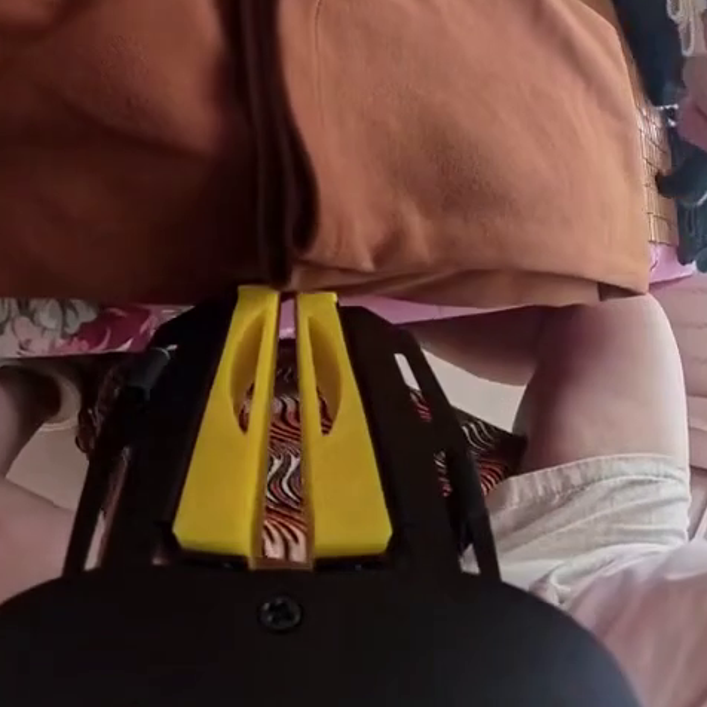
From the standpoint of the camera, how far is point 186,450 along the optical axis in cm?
7.4

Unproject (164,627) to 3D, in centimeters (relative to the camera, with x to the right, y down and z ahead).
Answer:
(-2.4, 3.8, 4.7)

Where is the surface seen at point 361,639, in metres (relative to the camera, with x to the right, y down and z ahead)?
(0.002, 0.038, 0.050)

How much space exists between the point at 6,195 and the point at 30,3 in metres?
0.068

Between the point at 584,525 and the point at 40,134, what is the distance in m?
0.408

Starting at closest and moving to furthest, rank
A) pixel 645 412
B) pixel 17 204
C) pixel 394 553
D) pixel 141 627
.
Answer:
pixel 141 627
pixel 394 553
pixel 17 204
pixel 645 412

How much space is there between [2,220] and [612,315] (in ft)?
1.943

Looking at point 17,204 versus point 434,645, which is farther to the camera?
point 17,204

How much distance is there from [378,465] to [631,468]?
35.9 cm

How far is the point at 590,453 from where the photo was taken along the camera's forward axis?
350mm

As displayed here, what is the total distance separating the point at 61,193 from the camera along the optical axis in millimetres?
109

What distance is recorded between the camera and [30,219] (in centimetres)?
10.8

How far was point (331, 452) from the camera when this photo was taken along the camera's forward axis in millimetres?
80

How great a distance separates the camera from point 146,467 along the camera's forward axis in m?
0.070

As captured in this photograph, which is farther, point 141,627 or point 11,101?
point 11,101

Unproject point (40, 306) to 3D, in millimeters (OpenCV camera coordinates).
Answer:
(-142, -17, 156)

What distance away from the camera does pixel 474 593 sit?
0.184 ft

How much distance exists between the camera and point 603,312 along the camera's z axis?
0.495 metres

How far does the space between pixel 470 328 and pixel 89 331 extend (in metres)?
0.597

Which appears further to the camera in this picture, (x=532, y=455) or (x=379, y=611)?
(x=532, y=455)

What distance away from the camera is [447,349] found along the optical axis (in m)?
0.729

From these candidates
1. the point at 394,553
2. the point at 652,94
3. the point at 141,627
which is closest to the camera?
the point at 141,627

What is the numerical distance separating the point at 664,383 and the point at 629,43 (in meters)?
0.614
